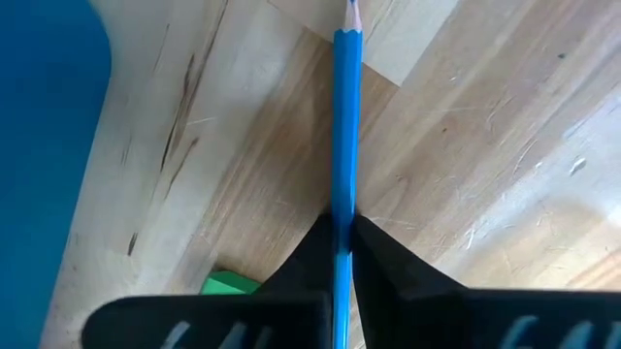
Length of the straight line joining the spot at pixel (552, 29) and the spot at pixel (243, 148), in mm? Roughly 92 millimetres in a straight line.
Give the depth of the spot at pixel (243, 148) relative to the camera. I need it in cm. I'd estimate 9.6 centimetres.
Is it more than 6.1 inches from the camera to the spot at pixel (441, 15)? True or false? False.
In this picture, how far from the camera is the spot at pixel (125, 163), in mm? It's about 98 millimetres away.
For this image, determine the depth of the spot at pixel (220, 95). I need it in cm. The depth is 9.0 centimetres.
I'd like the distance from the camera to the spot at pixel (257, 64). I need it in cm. About 8.6 centimetres from the camera.
